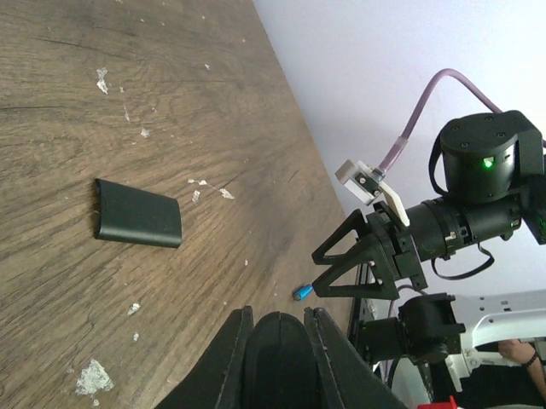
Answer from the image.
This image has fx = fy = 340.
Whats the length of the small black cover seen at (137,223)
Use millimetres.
59

